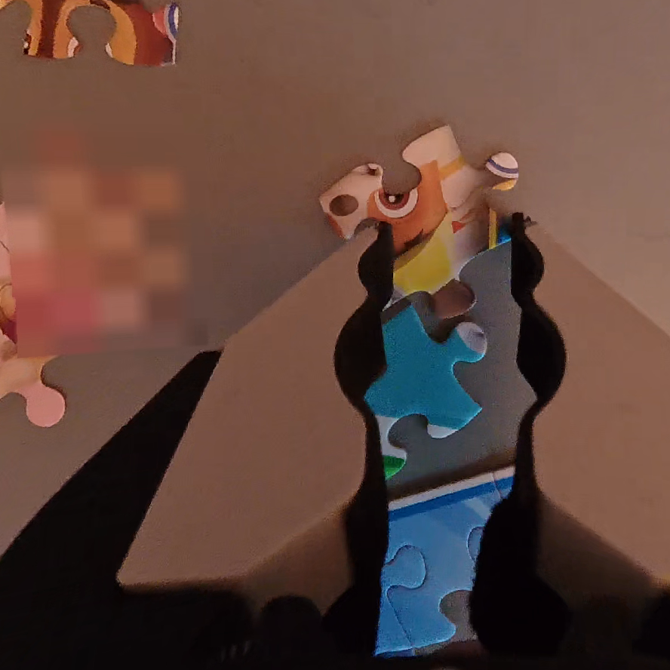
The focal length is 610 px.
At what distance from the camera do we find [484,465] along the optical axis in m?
0.156

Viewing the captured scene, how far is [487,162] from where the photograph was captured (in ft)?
0.480

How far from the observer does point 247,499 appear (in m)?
0.076

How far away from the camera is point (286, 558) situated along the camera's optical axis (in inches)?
2.71

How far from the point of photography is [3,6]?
0.551ft

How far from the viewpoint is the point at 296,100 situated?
0.509ft

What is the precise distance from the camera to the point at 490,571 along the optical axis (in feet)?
0.520

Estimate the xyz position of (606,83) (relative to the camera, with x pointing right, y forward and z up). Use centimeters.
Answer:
(6.9, 13.7, 6.3)

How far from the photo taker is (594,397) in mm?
80

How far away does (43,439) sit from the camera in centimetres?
18.0
